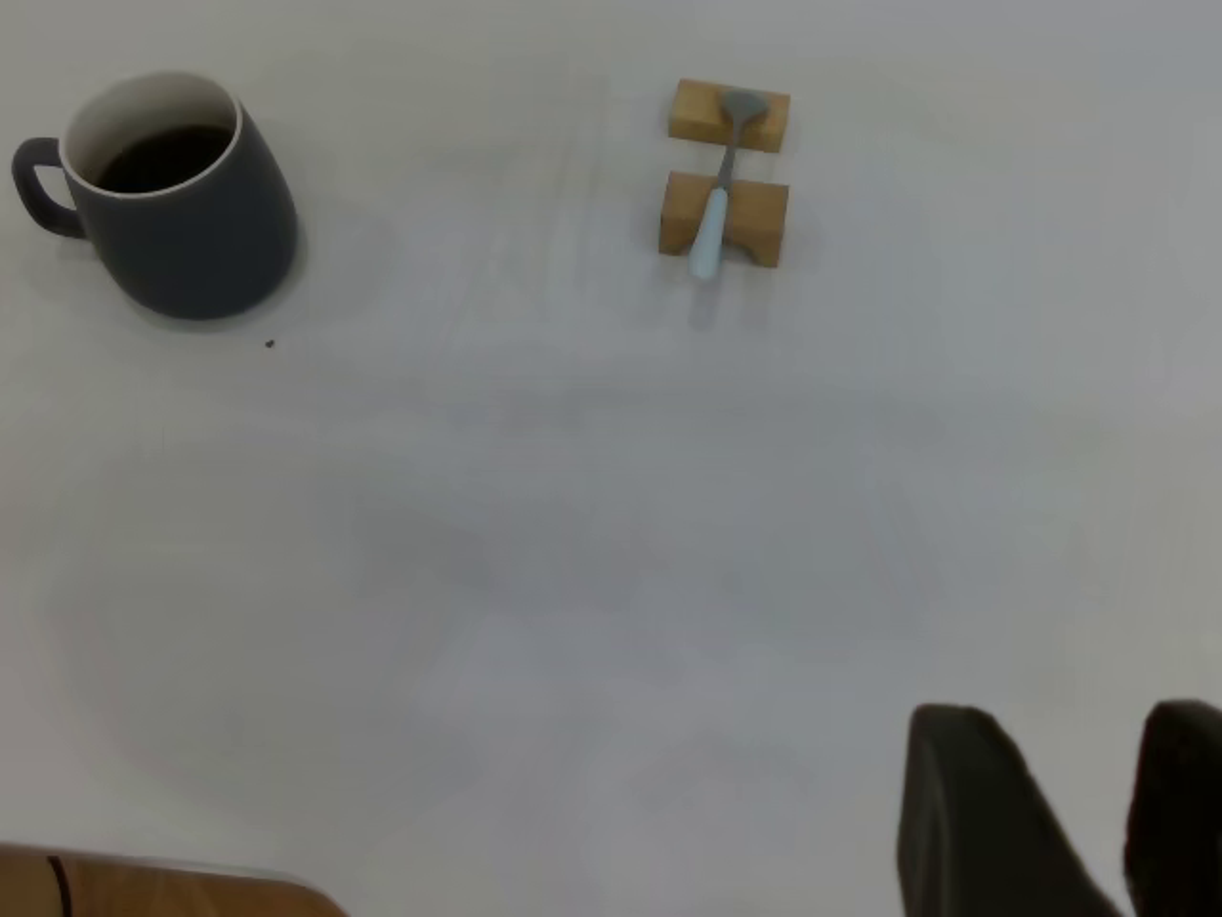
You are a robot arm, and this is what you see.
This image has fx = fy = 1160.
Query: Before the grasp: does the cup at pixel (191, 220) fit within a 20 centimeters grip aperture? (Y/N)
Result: Y
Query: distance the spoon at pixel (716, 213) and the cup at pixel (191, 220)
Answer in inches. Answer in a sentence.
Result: The direct distance between the spoon at pixel (716, 213) and the cup at pixel (191, 220) works out to 9 inches.
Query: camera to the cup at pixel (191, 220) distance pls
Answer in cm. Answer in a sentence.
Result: The cup at pixel (191, 220) sits 51 centimeters from the camera.
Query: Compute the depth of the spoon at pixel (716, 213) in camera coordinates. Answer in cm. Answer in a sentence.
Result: From the viewpoint of this photo, the spoon at pixel (716, 213) is 56 centimeters away.
